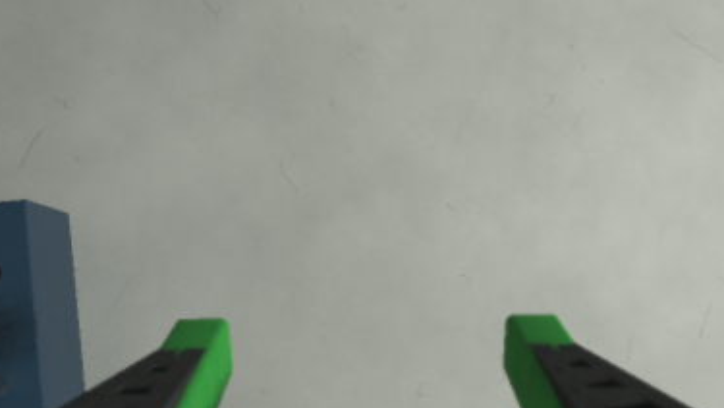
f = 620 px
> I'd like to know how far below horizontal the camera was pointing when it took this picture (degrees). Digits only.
78
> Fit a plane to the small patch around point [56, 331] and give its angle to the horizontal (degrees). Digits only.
90
